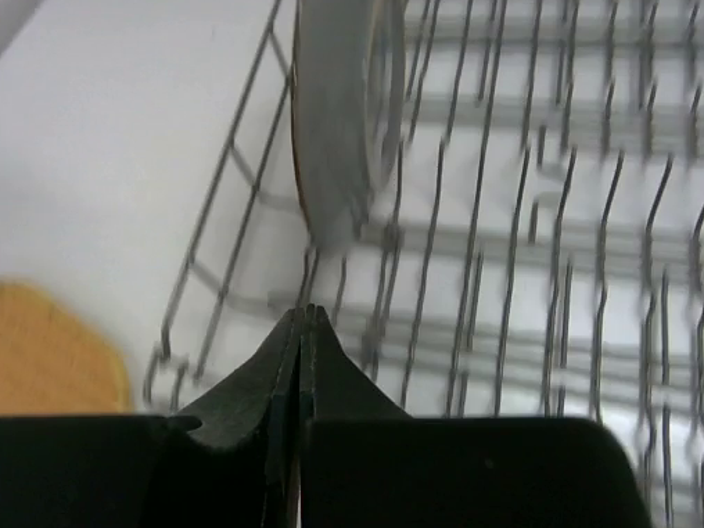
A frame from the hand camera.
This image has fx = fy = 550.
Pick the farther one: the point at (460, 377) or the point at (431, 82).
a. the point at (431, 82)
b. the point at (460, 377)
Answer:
a
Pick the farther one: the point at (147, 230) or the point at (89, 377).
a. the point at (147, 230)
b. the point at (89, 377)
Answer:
a
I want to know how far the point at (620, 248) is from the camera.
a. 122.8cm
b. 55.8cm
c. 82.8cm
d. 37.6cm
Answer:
d
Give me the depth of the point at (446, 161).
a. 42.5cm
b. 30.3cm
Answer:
a
